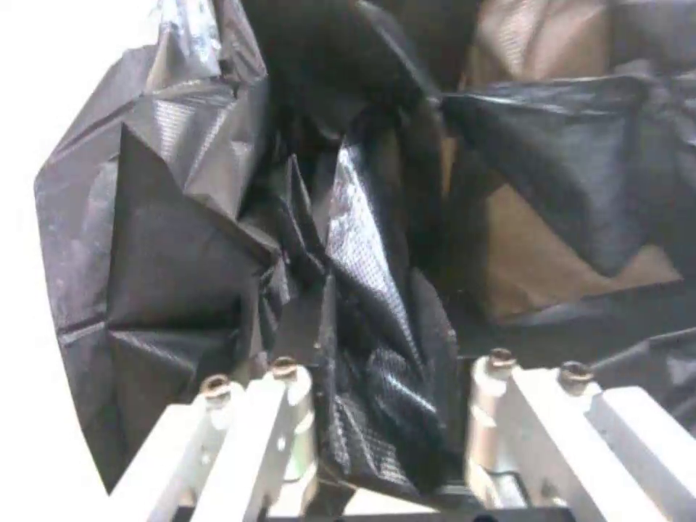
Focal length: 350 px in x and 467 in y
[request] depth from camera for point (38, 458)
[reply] around 215 mm
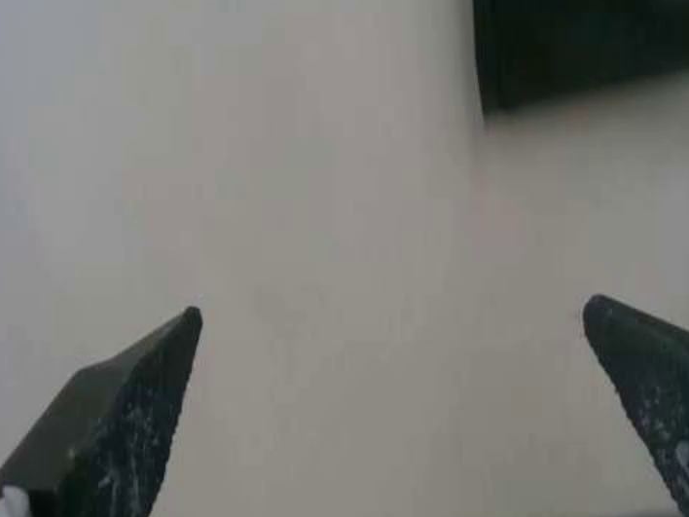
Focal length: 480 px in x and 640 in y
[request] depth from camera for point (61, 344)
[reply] around 474 mm
